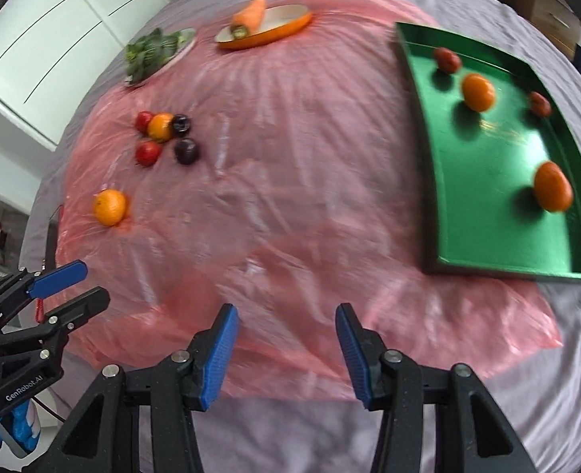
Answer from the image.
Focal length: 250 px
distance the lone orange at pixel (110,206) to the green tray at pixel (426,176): 31cm
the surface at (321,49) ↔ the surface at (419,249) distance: 26cm
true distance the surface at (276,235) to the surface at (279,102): 13cm
